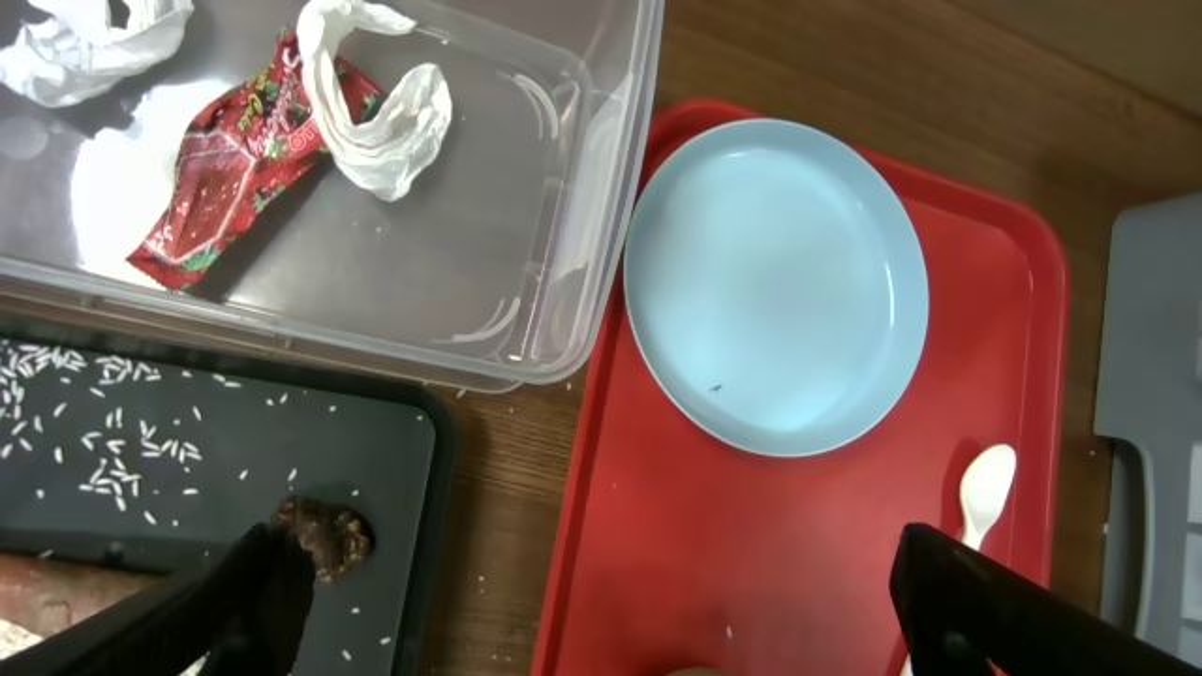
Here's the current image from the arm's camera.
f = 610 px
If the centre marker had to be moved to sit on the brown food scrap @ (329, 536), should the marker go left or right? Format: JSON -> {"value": "left"}
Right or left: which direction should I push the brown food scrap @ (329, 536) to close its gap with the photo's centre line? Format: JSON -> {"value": "right"}
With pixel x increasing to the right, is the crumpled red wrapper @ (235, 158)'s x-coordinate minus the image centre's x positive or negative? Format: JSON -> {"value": "negative"}
